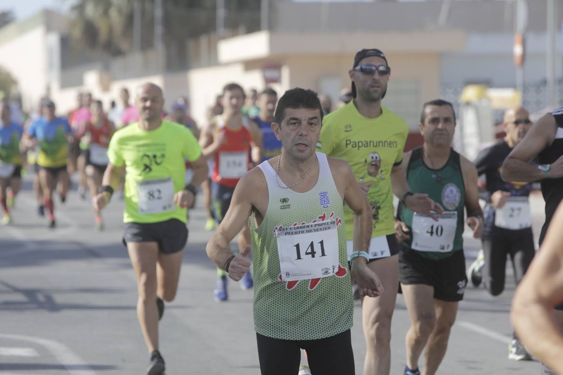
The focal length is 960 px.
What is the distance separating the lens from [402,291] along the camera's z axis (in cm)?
634

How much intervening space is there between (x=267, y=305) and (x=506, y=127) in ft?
14.1

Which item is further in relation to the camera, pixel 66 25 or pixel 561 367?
pixel 66 25

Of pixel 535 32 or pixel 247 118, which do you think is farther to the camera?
pixel 535 32

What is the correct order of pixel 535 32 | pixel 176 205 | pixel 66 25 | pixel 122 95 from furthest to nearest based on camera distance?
pixel 66 25
pixel 535 32
pixel 122 95
pixel 176 205

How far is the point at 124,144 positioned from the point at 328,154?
1.90 metres

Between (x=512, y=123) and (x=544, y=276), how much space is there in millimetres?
6015

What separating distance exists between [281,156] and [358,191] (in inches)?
17.9

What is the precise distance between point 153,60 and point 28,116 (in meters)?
6.01

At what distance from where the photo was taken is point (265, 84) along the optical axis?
26.5m

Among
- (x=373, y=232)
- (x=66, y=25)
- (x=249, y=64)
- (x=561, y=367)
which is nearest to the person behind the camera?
(x=561, y=367)

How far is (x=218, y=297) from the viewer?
963 centimetres

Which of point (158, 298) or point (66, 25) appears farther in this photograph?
point (66, 25)

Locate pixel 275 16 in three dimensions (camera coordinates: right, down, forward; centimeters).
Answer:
(-32, -917, 5141)

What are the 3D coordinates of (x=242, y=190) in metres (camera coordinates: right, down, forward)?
(-0.18, 0.01, 4.33)

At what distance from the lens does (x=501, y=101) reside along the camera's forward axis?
3111cm

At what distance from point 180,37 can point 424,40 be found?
27861 mm

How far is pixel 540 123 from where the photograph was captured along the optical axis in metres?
4.65

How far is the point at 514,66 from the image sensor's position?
42.2 metres

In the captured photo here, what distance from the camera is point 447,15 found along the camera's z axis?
170 ft

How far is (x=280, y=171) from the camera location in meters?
4.43

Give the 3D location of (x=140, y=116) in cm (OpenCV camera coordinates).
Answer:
(-104, -53, 709)

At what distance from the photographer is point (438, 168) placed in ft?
20.9
